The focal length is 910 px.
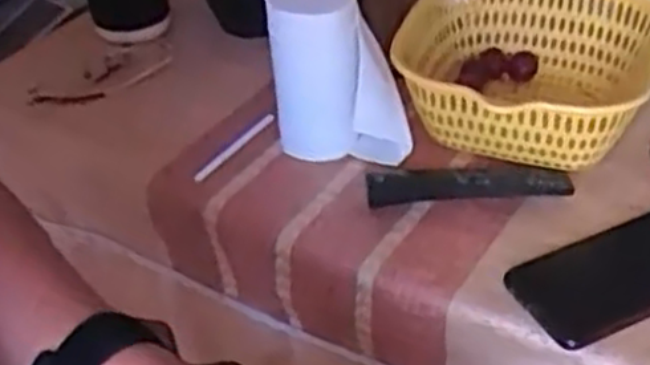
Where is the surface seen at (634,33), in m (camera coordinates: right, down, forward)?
(0.252, -0.121, 0.732)

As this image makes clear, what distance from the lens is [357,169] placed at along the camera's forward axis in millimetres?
696

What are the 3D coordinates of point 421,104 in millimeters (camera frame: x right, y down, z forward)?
(71, -58, 673)

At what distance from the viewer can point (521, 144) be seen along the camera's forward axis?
0.65 meters

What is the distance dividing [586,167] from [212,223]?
0.919 feet

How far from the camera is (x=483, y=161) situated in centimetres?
68.6

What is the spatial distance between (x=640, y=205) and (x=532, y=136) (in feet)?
0.30

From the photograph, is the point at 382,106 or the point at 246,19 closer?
the point at 382,106

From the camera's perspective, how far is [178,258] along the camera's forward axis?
72.7 centimetres

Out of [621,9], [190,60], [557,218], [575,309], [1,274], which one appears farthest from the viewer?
[190,60]

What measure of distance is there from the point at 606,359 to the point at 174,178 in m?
0.34

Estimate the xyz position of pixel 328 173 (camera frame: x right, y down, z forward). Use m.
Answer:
(0.003, -0.007, 0.700)

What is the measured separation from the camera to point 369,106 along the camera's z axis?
65.7cm

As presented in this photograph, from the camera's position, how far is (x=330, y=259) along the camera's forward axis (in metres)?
0.62

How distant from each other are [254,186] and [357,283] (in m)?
0.13

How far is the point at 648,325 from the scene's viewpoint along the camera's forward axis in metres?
0.55

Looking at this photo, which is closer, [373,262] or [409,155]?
[373,262]

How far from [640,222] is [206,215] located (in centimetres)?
31.4

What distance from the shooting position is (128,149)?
29.12 inches

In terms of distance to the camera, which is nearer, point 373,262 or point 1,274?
point 1,274

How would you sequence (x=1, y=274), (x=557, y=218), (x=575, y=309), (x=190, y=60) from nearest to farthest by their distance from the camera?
(x=1, y=274), (x=575, y=309), (x=557, y=218), (x=190, y=60)

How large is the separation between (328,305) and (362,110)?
141 mm

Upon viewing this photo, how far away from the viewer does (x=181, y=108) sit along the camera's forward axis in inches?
30.62
